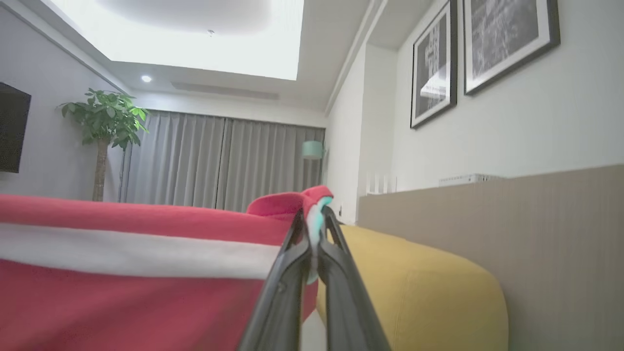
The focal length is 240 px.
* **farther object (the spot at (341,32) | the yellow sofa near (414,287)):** the spot at (341,32)
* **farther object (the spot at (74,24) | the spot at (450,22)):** the spot at (74,24)
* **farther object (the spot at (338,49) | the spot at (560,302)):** the spot at (338,49)
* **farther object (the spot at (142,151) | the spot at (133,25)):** the spot at (142,151)
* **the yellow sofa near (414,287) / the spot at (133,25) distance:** 3.11 m
